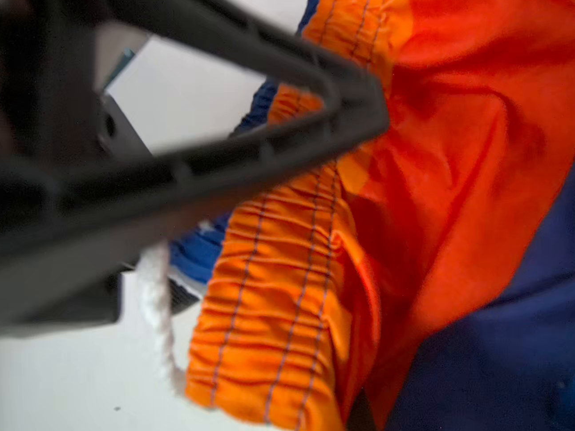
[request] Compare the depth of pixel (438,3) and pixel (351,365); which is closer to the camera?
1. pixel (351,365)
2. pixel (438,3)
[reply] 1
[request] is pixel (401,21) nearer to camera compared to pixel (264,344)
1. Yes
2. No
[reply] 2
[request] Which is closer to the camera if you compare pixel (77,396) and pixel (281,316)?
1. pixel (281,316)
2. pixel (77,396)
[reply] 1
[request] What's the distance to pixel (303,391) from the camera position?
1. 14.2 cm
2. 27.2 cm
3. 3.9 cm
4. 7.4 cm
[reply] 4
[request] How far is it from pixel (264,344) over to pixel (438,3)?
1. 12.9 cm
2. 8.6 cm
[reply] 1
